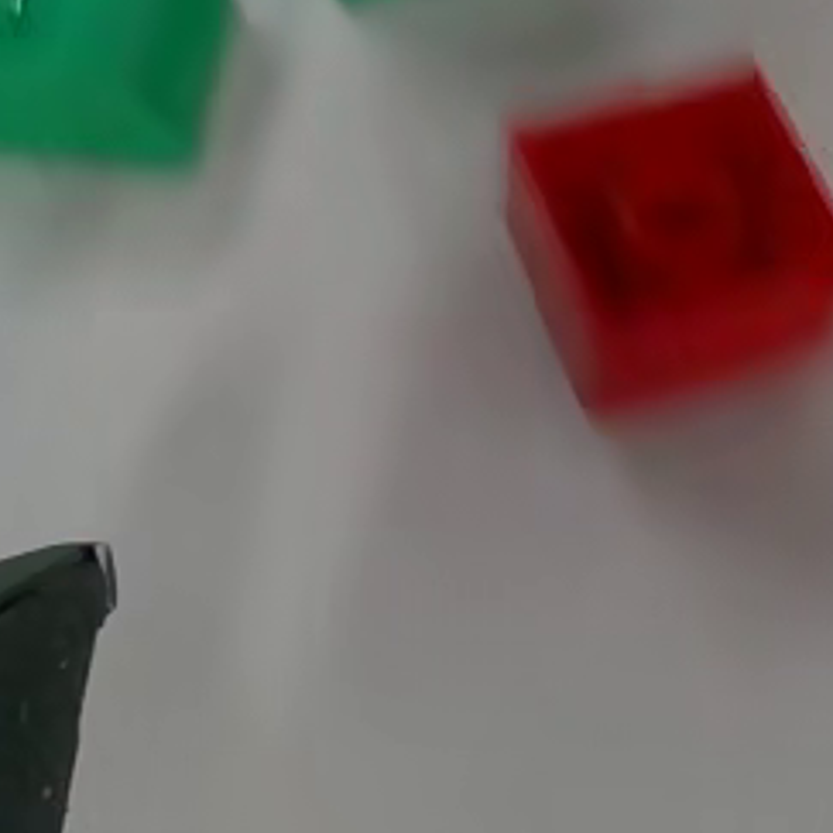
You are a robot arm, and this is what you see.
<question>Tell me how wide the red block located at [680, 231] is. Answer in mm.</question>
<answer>The red block located at [680, 231]: about 37 mm.</answer>
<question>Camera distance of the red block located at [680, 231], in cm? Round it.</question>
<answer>Around 16 cm.</answer>
